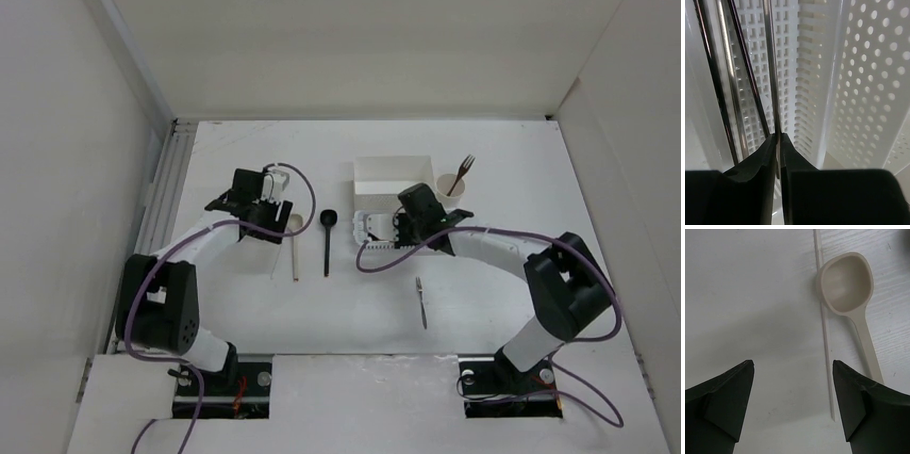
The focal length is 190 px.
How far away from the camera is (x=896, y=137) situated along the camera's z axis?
133 mm

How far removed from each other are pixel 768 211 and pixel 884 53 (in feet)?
0.369

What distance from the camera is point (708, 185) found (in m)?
0.031

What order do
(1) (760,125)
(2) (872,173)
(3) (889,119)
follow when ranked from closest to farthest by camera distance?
(2) (872,173) → (3) (889,119) → (1) (760,125)

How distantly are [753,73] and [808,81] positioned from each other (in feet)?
0.181

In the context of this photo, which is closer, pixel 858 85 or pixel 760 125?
pixel 858 85

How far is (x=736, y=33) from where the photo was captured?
12.6 cm

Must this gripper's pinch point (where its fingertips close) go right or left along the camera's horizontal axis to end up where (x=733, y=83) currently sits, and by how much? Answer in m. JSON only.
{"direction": "left", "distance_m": 0.036}

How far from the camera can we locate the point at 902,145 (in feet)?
0.728

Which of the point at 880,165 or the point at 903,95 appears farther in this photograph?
the point at 880,165

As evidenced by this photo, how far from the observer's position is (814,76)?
6.69 inches

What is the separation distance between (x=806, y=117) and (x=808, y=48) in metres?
0.072

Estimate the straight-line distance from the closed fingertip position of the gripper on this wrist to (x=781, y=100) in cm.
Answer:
4.9

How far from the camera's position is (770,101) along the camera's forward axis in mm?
177

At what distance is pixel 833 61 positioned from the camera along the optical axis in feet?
0.494

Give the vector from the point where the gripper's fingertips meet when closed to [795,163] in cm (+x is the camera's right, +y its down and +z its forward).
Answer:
(1.4, 0.3, -6.3)

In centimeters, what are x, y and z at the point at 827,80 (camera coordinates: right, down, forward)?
(2.6, -2.7, 16.2)

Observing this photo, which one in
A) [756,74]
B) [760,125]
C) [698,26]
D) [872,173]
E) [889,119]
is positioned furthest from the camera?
[760,125]

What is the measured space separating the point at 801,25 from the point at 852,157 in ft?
0.412

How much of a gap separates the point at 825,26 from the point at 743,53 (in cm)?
6.6

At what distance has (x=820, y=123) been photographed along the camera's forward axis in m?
0.187

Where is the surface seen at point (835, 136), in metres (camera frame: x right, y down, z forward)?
(0.037, 0.023, 0.186)

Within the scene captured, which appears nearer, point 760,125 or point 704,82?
point 704,82

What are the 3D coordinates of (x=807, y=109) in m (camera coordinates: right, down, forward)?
(0.010, -0.003, 0.193)

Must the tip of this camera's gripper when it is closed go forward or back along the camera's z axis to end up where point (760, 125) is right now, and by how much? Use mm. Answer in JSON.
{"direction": "forward", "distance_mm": 36}

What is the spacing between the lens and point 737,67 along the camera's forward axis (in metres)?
0.141

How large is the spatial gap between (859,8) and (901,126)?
0.083 meters
